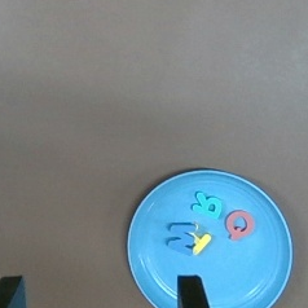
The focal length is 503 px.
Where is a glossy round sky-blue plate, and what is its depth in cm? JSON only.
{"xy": [259, 276], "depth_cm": 61.2}
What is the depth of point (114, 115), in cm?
64.1
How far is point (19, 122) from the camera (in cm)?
66.5
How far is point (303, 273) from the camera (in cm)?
60.9
